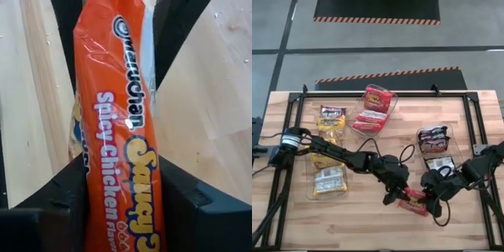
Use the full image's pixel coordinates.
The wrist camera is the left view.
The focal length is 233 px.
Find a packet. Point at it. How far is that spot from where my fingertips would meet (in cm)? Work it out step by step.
Where the fingertips would meet: at (122, 164), depth ~ 10.9 cm
Packet: at (116, 112), depth ~ 7.6 cm
Forward = object depth - fingertip depth = 7.6 - 10.9 = -3.3 cm
Right of the fingertips ~ -0.5 cm
Down from the fingertips ~ -2.2 cm
Straight-line distance = sqrt(forward**2 + right**2 + down**2) = sqrt((-3.3)**2 + (-0.5)**2 + (-2.2)**2) = 4.0 cm
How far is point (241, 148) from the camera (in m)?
0.18
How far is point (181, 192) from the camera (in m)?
0.07
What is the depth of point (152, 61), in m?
0.09
